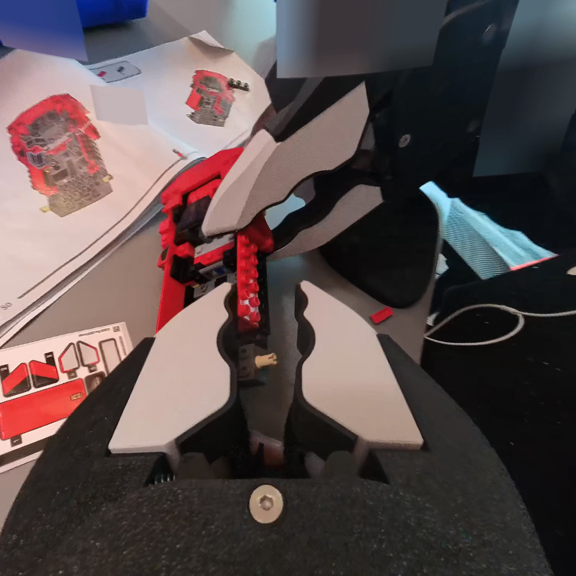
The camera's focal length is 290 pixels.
Going straight from the small loose red plate seen at 381,314 to the grey table seen at 103,296 covers 20.7 centimeters.
Relative to the camera, the small loose red plate seen at 381,314 sits at a depth of 24.9 centimeters.
The open instruction booklet seen at 55,185 appears at a camera distance of 16.9 centimeters.
The camera sees the spot at 22,364 at a depth of 12.5 centimeters.
